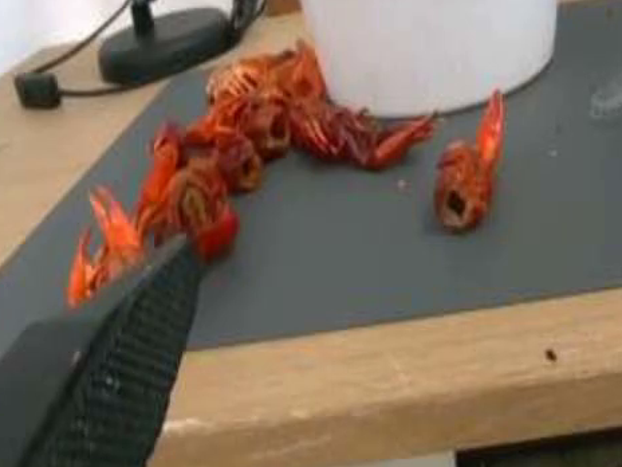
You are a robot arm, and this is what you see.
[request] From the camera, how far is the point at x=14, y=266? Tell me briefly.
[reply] The point at x=14, y=266 lies at roughly 0.43 m from the camera.
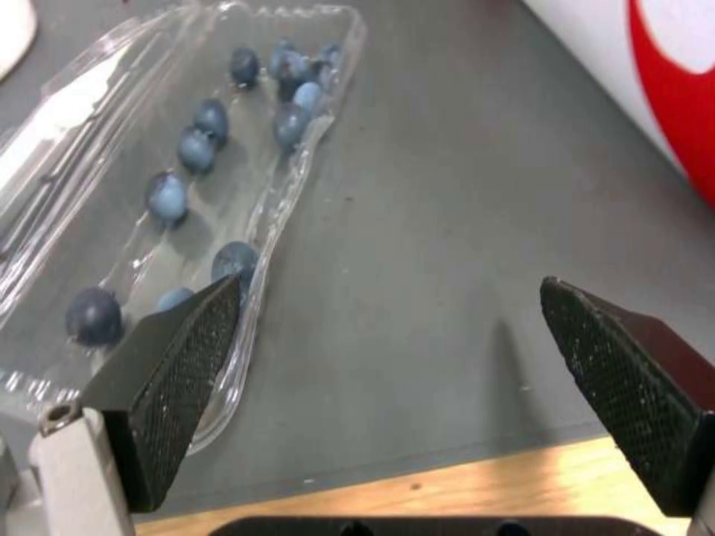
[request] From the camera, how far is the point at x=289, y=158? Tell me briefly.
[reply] The point at x=289, y=158 lies at roughly 0.20 m from the camera.
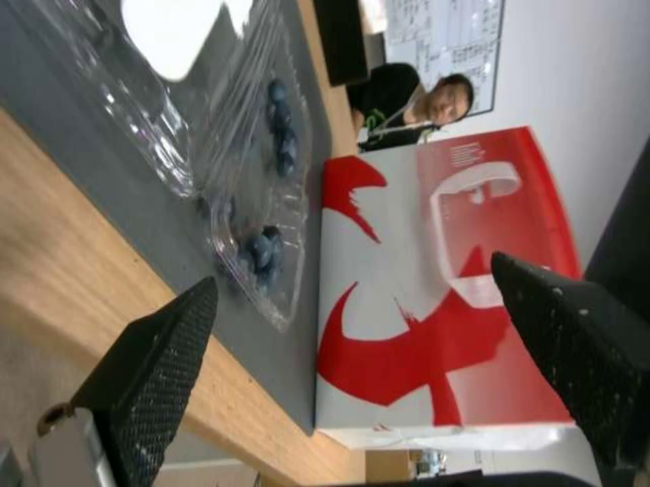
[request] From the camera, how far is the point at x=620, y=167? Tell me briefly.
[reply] The point at x=620, y=167 lies at roughly 2.90 m from the camera.
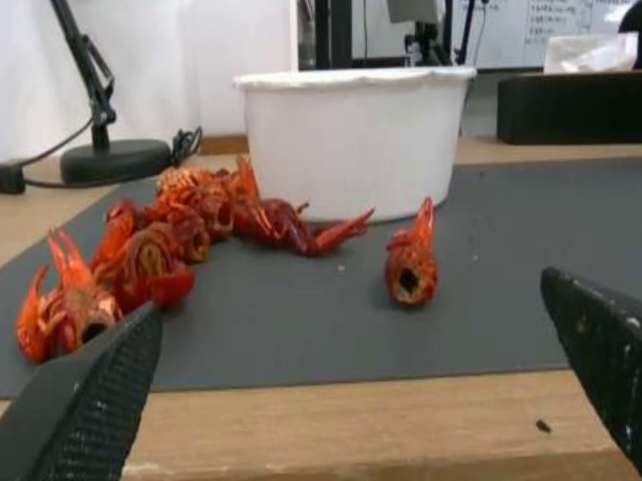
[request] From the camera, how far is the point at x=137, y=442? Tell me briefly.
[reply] The point at x=137, y=442 lies at roughly 0.17 m from the camera.
